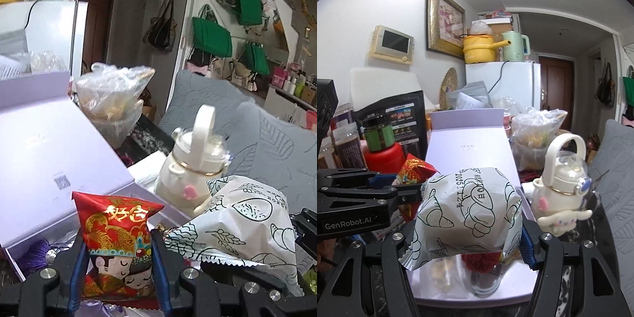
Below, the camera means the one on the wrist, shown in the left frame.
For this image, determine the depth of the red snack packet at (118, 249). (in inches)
3.4 in or so.

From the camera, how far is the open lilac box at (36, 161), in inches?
10.0 in, roughly.

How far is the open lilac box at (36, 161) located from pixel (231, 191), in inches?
Roughly 9.9 in.

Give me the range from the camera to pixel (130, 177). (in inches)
Looks like 13.0 in.

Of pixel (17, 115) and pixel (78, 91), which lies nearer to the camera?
pixel (17, 115)

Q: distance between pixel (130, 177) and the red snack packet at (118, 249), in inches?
Estimated: 9.6 in.

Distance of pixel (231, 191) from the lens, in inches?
Looks like 4.6 in.

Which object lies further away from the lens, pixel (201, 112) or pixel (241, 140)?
Pixel (241, 140), I'd say.

